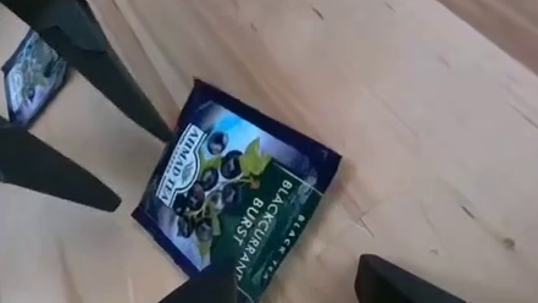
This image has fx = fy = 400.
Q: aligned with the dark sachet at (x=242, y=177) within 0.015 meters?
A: no
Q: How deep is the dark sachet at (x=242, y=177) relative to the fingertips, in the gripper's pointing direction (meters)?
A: 0.027
